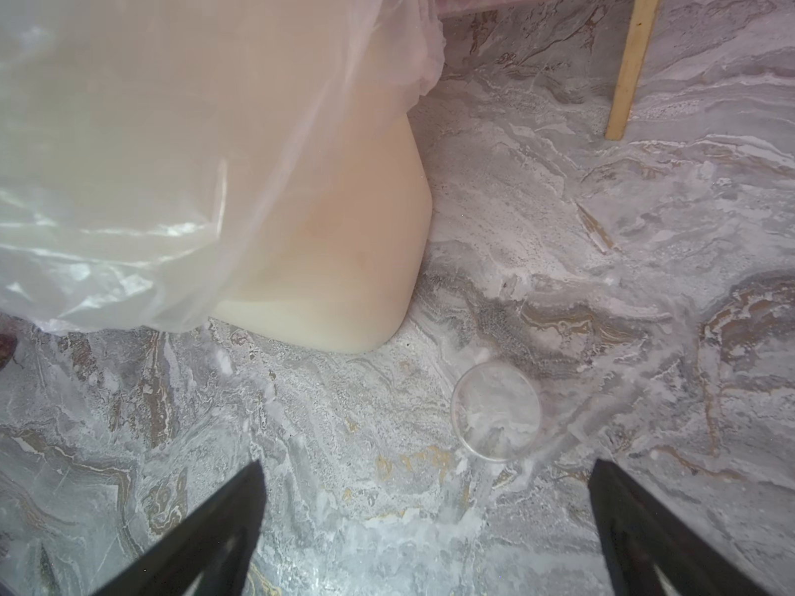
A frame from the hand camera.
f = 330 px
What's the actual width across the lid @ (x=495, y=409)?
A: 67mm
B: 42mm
A
